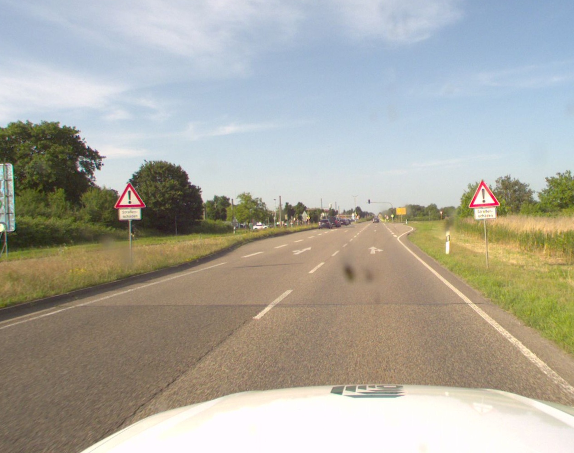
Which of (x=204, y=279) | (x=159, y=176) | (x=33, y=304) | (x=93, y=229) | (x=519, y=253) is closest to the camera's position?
(x=33, y=304)

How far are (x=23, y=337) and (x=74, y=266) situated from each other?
214 inches

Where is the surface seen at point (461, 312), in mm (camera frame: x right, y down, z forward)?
(2814, 1365, 6755)

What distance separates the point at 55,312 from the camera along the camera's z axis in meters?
8.13

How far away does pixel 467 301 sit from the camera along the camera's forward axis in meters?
7.37

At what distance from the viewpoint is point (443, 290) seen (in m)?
8.61

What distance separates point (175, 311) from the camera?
25.1 ft

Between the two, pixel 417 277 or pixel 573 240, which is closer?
pixel 417 277

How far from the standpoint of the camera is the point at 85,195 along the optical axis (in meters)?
57.8

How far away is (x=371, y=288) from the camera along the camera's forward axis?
9.33 m

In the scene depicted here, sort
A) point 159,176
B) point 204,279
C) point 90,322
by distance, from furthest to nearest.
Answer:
point 159,176 → point 204,279 → point 90,322

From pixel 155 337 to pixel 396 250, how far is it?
15.1 metres

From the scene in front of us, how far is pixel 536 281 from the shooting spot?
883cm

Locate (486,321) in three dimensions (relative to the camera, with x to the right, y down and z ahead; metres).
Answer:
(2.87, 1.36, 5.98)

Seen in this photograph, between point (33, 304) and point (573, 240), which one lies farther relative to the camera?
point (573, 240)

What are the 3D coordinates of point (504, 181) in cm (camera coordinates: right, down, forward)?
(2811, -575, 5303)

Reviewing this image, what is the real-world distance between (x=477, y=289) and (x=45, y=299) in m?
8.24

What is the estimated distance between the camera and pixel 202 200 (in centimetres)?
6969

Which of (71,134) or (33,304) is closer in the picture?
(33,304)

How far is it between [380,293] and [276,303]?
7.05 ft

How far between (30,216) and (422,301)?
5228 centimetres

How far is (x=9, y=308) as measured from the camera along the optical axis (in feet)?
26.9

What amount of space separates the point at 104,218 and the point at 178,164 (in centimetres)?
1452
